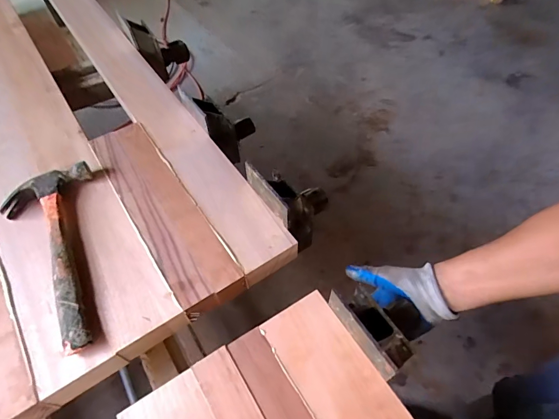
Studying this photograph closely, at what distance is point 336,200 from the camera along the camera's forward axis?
4.988 feet

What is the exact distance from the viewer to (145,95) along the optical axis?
70.6 cm

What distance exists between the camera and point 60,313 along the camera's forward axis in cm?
45.0

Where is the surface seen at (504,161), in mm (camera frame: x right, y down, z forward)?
(986, -211, 1546)

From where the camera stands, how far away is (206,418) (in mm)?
390

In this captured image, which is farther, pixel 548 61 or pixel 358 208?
pixel 548 61

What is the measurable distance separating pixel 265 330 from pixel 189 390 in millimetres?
108

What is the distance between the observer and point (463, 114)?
1.682 meters

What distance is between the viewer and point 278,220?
1.770 feet

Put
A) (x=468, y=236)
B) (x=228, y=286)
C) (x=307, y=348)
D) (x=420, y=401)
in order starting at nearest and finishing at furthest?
(x=307, y=348), (x=228, y=286), (x=420, y=401), (x=468, y=236)

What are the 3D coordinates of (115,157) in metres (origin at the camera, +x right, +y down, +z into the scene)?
(-0.276, -0.087, 0.620)

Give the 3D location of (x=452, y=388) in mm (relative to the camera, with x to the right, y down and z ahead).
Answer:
(576, 595, 1155)

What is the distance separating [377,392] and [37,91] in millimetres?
804

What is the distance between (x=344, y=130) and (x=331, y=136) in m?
0.069

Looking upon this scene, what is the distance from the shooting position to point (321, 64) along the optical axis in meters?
1.931

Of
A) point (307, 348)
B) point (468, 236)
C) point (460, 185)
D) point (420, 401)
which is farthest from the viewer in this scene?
point (460, 185)

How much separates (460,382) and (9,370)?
1240 millimetres

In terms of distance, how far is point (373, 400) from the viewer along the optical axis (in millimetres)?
397

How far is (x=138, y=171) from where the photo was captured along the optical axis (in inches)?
23.79

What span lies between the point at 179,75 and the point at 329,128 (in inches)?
32.13

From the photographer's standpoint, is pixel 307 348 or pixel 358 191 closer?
pixel 307 348

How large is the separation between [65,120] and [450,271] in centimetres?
69.9
